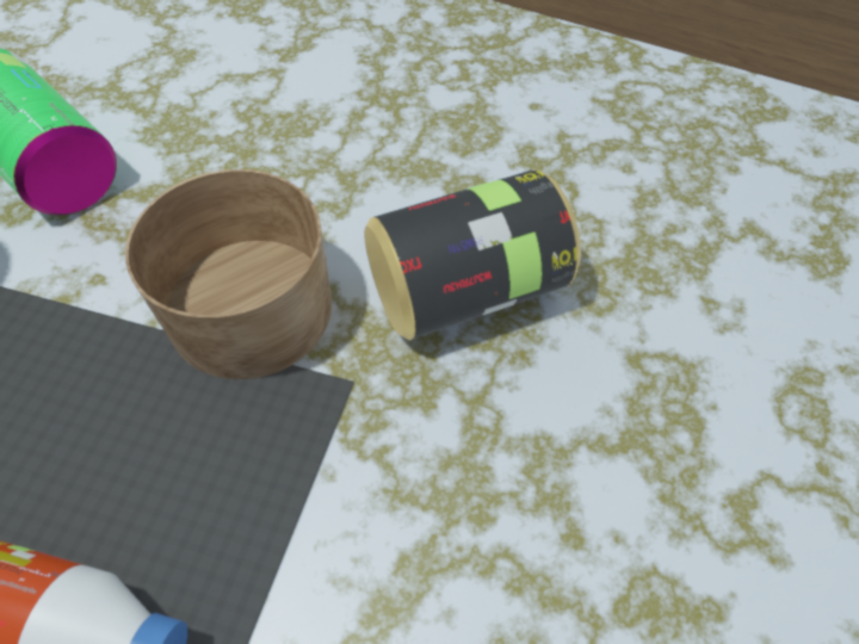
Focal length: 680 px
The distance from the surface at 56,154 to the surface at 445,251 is 26.0 cm.
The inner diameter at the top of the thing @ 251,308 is 10.1 cm.
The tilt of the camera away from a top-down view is 34°.
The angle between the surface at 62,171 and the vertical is 0°.
